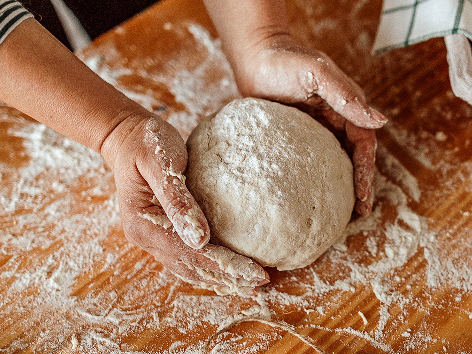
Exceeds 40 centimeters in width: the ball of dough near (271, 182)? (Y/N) N
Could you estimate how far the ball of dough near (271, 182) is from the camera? 531 millimeters
